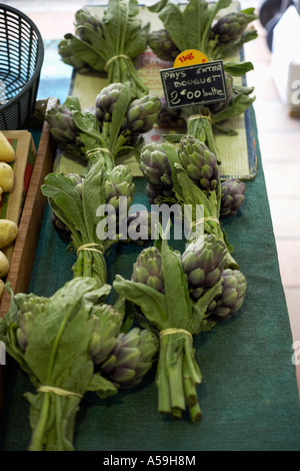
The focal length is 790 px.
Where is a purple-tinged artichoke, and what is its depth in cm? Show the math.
Position in the image: (204, 265)
Opposite edges: (192, 299), (214, 236)
Apparent span = sqrt((214 - 192)**2 + (299 - 236)**2) = 67 px
Physical span ~ 8.8 cm
Depth = focal length * physical span / apparent span = 790 * 8.8 / 67 = 103.8 cm
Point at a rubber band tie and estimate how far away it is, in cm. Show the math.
Position in the image: (58, 391)
Opposite edges: (39, 388), (81, 396)
Apparent span = sqrt((81 - 39)**2 + (396 - 388)**2) = 43 px
Physical span ~ 5.3 cm
Depth = focal length * physical span / apparent span = 790 * 5.3 / 43 = 97.4 cm
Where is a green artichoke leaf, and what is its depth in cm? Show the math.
Position in the image: (175, 288)
Opposite edges: (165, 239), (182, 328)
Apparent span = sqrt((182 - 165)**2 + (328 - 239)**2) = 91 px
Physical span ~ 11.9 cm
Depth = focal length * physical span / apparent span = 790 * 11.9 / 91 = 103.3 cm
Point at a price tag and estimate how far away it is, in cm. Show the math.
Position in the image: (194, 84)
Opposite edges: (164, 89), (224, 79)
Apparent span = sqrt((224 - 164)**2 + (89 - 79)**2) = 61 px
Physical span ~ 10.4 cm
Depth = focal length * physical span / apparent span = 790 * 10.4 / 61 = 134.7 cm
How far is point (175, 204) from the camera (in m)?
1.244
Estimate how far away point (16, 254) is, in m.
1.180
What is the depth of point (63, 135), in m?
1.340
